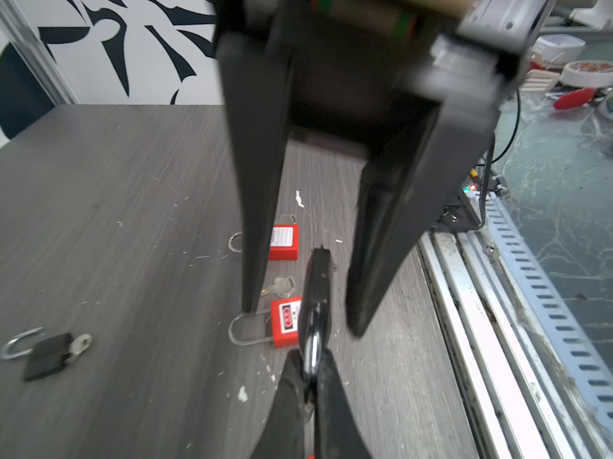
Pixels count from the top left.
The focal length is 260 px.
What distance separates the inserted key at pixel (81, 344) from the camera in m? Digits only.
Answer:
0.254
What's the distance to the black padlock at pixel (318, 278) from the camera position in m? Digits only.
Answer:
0.098
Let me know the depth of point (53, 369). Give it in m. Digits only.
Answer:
0.238
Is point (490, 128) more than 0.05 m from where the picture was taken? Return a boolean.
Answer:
true
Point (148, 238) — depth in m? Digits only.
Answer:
0.340
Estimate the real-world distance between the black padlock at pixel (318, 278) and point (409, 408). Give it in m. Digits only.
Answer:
0.198
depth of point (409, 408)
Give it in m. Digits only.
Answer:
0.226
